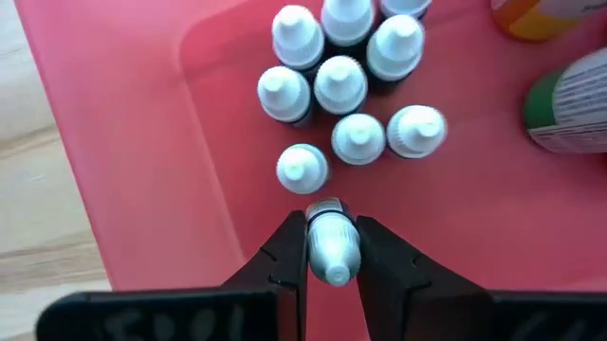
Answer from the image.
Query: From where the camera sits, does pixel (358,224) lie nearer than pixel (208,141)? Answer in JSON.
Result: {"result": true}
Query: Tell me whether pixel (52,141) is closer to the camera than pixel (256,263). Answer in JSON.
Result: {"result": false}
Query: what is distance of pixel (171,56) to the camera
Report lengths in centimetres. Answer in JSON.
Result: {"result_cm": 14.7}
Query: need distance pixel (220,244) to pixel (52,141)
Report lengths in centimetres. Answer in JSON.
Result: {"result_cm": 10.6}
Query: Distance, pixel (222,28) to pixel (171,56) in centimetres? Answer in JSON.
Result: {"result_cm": 2.8}
